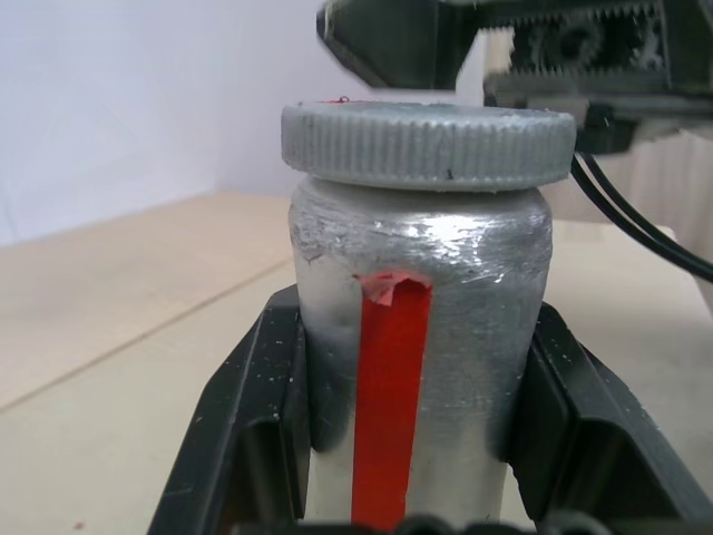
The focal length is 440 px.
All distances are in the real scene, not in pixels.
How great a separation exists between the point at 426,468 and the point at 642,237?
174 millimetres

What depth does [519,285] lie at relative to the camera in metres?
0.062

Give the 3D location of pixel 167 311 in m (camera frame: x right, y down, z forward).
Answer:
(-0.143, 0.032, 0.330)

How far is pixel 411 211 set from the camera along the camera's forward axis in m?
0.059

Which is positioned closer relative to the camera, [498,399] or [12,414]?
[498,399]

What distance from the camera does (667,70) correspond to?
0.091m

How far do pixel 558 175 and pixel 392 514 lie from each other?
59mm

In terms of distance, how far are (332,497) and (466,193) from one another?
58 mm

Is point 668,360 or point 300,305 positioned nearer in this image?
point 300,305

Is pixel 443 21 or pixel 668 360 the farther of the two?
pixel 668 360

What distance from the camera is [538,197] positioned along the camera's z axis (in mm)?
65

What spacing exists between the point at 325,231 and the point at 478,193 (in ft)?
0.072

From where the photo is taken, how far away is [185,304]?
1.115 ft

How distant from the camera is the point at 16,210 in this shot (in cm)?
52.2

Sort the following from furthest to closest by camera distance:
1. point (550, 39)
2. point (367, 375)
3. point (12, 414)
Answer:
point (12, 414), point (550, 39), point (367, 375)

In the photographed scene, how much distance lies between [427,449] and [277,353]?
0.028m

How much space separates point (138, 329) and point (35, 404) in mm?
82

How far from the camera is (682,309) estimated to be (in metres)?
0.309

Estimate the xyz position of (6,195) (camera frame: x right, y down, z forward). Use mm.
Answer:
(-414, -87, 511)

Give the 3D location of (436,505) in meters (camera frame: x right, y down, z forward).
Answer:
(0.014, 0.040, 0.074)

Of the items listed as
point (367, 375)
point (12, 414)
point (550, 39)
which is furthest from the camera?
point (12, 414)

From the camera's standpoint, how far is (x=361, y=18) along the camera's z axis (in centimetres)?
9.5

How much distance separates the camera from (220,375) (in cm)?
6.6
